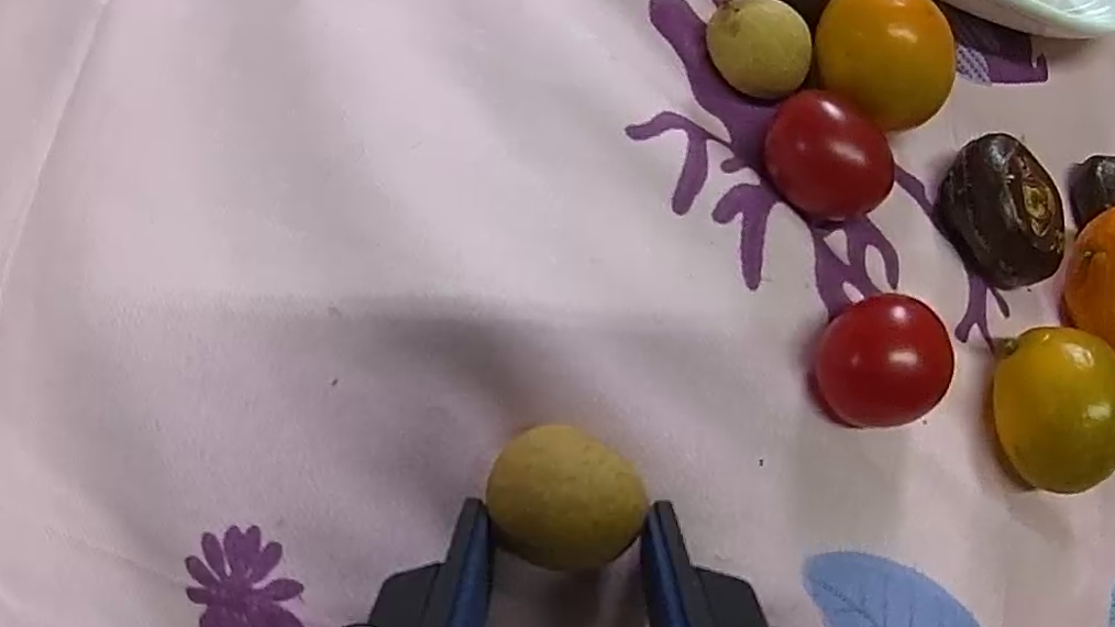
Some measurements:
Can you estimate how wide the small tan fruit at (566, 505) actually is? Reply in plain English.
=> Just about 0.027 m.
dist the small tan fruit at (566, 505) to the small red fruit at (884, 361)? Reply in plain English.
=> Close to 0.073 m.
